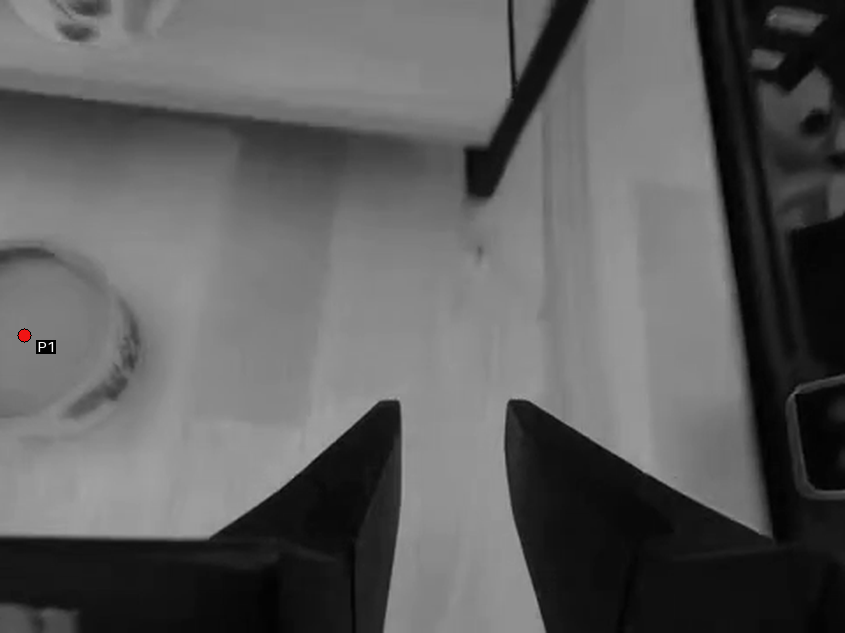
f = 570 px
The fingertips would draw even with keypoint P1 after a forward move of 8 centimetres.
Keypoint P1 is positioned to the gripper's left.
